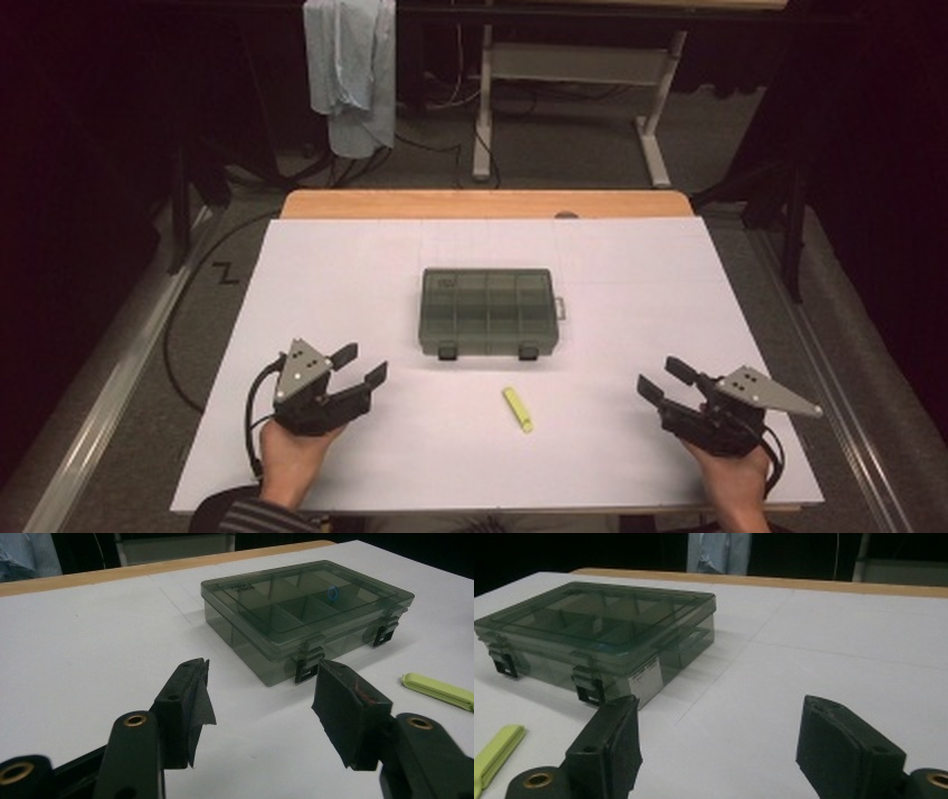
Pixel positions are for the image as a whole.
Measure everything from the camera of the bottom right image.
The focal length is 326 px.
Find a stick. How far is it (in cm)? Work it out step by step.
Location: (490, 764)
Opposite edges: (477, 754), (498, 769)
Apparent size = √((498 - 477)² + (769 - 754)²) = 26 px
Real size ≈ 1.7 cm
Depth = focal length · real size / apparent size = 326 · 1.7 / 26 = 21.3 cm
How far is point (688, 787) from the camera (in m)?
0.184
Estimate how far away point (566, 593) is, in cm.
35.7
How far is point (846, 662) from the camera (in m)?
0.267
